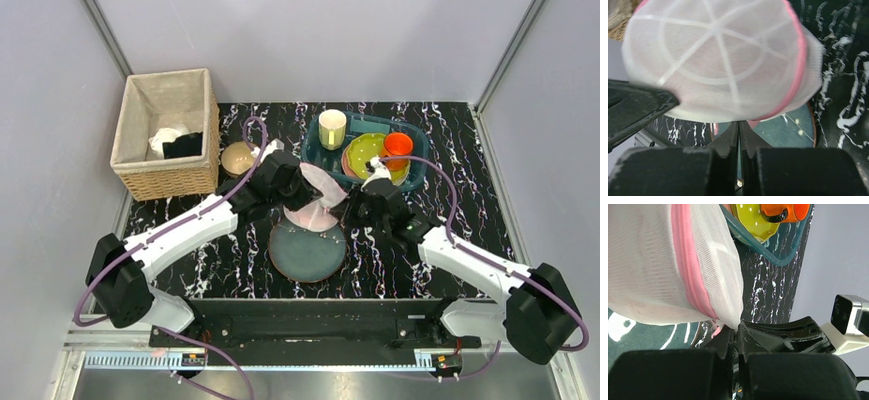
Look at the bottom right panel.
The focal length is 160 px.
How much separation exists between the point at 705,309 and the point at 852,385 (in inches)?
3.60

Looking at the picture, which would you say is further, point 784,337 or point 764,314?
point 764,314

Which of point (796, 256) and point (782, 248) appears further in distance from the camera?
point (796, 256)

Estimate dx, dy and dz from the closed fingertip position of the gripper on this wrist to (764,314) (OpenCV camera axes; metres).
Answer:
(0.088, 0.017, 0.384)

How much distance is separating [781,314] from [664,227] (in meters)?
0.57

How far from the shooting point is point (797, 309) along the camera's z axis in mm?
697

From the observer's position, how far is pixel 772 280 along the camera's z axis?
1.698ft

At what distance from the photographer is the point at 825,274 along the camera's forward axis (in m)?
0.62

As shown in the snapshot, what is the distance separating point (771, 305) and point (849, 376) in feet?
1.72

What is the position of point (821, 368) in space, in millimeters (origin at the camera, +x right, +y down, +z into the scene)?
(17, 13, 32)

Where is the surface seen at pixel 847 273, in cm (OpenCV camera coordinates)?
(39.5, -11.1, 57.5)

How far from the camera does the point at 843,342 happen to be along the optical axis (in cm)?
17.5

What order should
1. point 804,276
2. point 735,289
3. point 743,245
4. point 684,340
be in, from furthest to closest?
point 804,276 → point 743,245 → point 684,340 → point 735,289

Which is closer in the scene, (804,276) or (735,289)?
(735,289)

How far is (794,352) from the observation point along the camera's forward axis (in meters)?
0.18

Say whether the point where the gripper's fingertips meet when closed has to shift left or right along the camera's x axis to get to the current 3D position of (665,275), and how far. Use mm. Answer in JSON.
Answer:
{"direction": "left", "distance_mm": 48}

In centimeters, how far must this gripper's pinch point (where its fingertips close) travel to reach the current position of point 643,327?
19.5

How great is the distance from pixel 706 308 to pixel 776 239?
43.9cm

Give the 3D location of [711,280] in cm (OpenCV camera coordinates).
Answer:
(-1.7, -1.5, 10.1)

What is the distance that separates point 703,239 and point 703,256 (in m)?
0.01

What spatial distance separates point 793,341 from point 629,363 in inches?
6.46

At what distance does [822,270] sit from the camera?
0.63m

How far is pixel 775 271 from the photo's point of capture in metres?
0.51

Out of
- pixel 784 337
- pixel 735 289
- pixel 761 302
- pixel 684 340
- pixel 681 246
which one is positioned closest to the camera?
pixel 681 246

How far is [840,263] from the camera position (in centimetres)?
58.7

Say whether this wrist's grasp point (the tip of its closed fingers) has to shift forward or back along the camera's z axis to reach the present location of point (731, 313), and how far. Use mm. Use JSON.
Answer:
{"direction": "back", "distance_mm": 35}

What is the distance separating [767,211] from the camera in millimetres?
349
